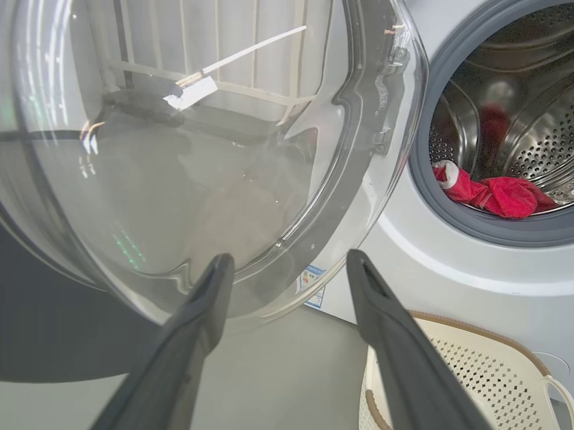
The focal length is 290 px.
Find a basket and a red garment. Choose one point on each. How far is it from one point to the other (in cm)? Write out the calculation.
Basket: at (505, 378), depth ≈ 47.8 cm
Red garment: at (505, 196), depth ≈ 44.5 cm
Gap across the image ≈ 30.6 cm
Depth gap = 47.8 - 44.5 = 3.3 cm
Total distance = sqrt(gap across the image^2 + depth gap^2) = sqrt(30.6^2 + 3.3^2) = 30.8 cm
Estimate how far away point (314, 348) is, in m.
0.55
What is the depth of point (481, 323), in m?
0.48
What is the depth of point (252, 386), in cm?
47.6
